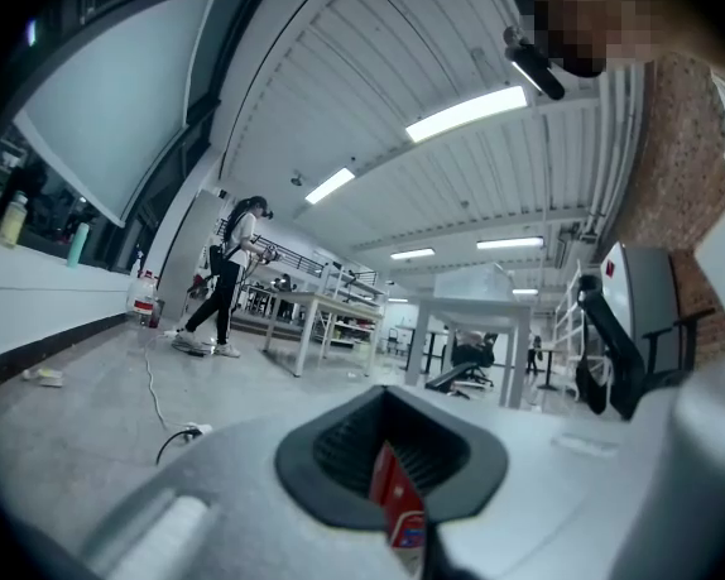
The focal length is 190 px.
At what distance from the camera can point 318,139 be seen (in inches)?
85.33

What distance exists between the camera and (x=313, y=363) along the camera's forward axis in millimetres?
2099

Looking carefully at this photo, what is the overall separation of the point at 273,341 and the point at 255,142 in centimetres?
304.0

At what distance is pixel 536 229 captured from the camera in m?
2.50

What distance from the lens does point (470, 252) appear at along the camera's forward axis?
387.9cm

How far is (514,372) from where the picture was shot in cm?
61.1

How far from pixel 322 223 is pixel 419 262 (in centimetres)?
260.9

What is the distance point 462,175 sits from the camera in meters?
2.17

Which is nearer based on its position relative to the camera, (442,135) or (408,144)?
(442,135)

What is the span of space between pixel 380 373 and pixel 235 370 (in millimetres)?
1663

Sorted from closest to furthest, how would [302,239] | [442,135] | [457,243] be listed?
1. [442,135]
2. [457,243]
3. [302,239]

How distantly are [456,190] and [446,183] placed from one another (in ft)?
0.63

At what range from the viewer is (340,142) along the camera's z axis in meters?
2.16

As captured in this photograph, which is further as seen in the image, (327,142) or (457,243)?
(457,243)

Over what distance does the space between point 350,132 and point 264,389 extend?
2.78 meters

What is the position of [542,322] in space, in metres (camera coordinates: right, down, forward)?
(4.531, 0.815, 3.628)

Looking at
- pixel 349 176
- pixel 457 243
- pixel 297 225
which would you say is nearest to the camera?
pixel 349 176

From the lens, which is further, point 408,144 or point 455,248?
point 455,248

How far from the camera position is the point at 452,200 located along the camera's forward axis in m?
2.68

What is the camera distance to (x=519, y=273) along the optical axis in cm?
391.4

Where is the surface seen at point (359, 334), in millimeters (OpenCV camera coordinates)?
(-85, 1129, 4788)

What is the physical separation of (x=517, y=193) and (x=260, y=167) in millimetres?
4075

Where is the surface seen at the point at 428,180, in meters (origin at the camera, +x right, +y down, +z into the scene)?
(0.935, -1.598, 2.447)
